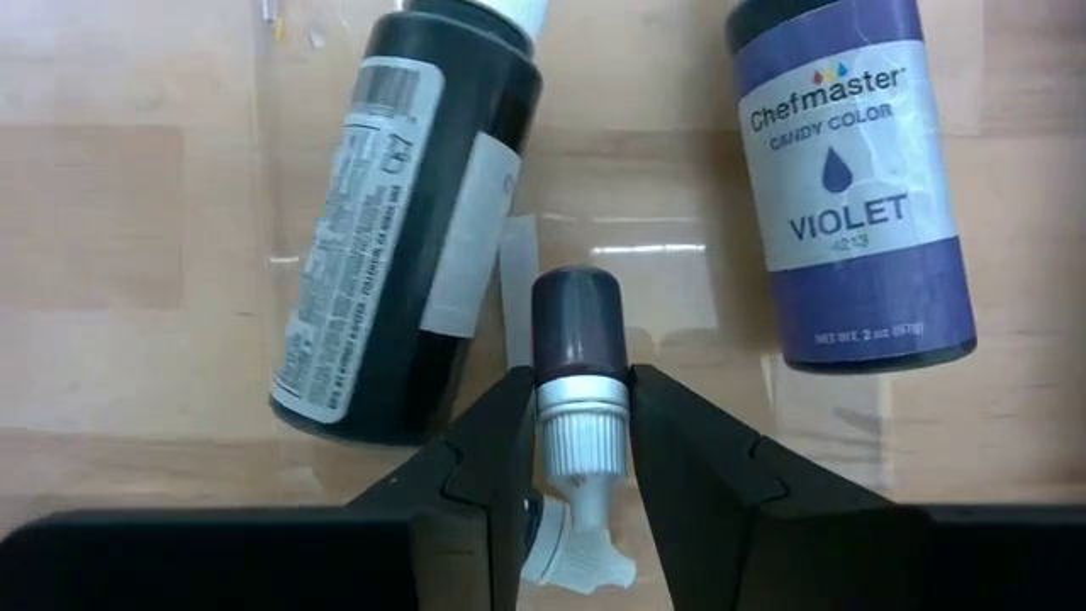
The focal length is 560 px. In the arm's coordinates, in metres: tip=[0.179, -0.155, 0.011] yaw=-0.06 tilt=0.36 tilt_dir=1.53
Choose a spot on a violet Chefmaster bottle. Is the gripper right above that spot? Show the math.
Violet Chefmaster bottle: pixel (849, 170)
Going straight down, the gripper lands at: (592, 396)
Gap right in the picture ≈ 0.045 m
Gap up in the picture ≈ 0.043 m
Picture right, in the arm's axes = (cos(yaw), sin(yaw)) = (cos(-0.06), sin(-0.06)) = (0.998, -0.060)
Picture up, in the arm's axes = (-sin(yaw), cos(yaw)) = (0.060, 0.998)
Move = gap right × picture right + gap up × picture up = 0.045 × (0.998, -0.060) + 0.043 × (0.060, 0.998) = (0.047, 0.040) m
Goal = tip + move = (0.179, -0.155) + (0.047, 0.040) = (0.226, -0.115) m
Length of the move = √(0.047² + 0.040²) = 0.062 m
Lined up (within 0.02 m)? 0.062 ≥ 0.02, so no
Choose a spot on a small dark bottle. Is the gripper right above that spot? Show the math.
Small dark bottle: pixel (579, 331)
Going straight down, the gripper lands at: (592, 396)
Gap right in the picture ≈ -0.003 m
Gap up in the picture ≈ 0.014 m
Picture right, in the arm's axes = (cos(yaw), sin(yaw)) = (cos(-0.06), sin(-0.06)) = (0.998, -0.060)
Picture up, in the arm's axes = (-sin(yaw), cos(yaw)) = (0.060, 0.998)
Move = gap right × picture right + gap up × picture up = -0.003 × (0.998, -0.060) + 0.014 × (0.060, 0.998) = (-0.002, 0.014) m
Goal = tip + move = (0.179, -0.155) + (-0.002, 0.014) = (0.177, -0.141) m
Length of the move = √((-0.002)² + 0.014²) = 0.014 m
Lined up (within 0.02 m)? 0.014 < 0.02, so yes
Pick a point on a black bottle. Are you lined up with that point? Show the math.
Black bottle: pixel (399, 221)
Going straight down, the gripper lands at: (592, 396)
Gap right in the picture ≈ -0.032 m
Gap up in the picture ≈ 0.032 m
Picture right, in the arm's axes = (cos(yaw), sin(yaw)) = (cos(-0.06), sin(-0.06)) = (0.998, -0.060)
Picture up, in the arm's axes = (-sin(yaw), cos(yaw)) = (0.060, 0.998)
Move = gap right × picture right + gap up × picture up = -0.032 × (0.998, -0.060) + 0.032 × (0.060, 0.998) = (-0.030, 0.034) m
Goal = tip + move = (0.179, -0.155) + (-0.030, 0.034) = (0.149, -0.121) m
Length of the move = √((-0.030)² + 0.034²) = 0.045 m
Lined up (within 0.02 m)? 0.045 ≥ 0.02, so no
